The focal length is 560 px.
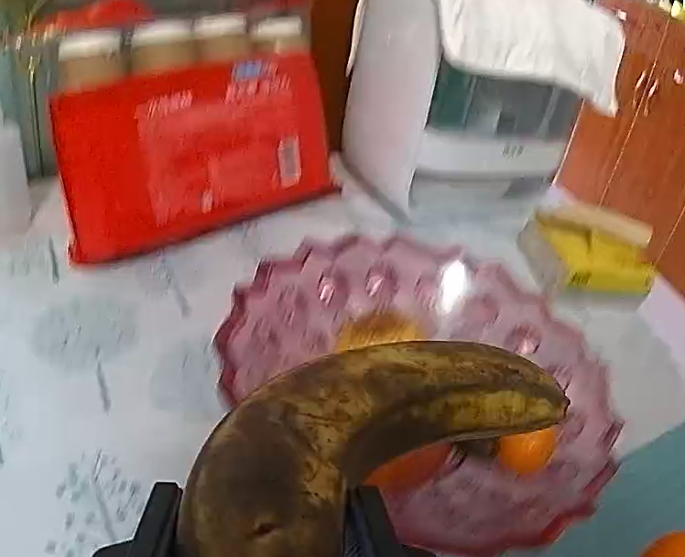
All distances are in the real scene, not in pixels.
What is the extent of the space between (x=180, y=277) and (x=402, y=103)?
0.279m

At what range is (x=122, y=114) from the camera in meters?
0.425

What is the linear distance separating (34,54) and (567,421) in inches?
19.69

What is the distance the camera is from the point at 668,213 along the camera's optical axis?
6.065ft

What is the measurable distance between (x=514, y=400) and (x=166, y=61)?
42.7 centimetres

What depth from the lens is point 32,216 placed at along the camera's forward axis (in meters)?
0.518

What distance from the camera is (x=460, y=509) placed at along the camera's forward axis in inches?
12.61

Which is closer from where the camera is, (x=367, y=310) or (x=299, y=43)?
(x=367, y=310)

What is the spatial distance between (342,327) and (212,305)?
0.112m

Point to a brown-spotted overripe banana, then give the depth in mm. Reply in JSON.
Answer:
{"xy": [288, 499], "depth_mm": 104}

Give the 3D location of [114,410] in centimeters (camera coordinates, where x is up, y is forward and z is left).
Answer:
(-8.9, 35.5, 15.5)

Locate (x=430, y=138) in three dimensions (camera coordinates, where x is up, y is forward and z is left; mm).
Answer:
(139, 546, -90)

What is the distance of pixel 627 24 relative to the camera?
1841mm

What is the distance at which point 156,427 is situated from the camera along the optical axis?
35.3 centimetres

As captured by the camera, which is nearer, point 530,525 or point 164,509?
point 164,509

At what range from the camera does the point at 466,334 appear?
17.75 inches

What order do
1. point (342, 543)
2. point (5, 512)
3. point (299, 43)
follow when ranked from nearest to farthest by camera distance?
point (342, 543), point (5, 512), point (299, 43)

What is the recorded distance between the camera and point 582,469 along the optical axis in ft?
1.054
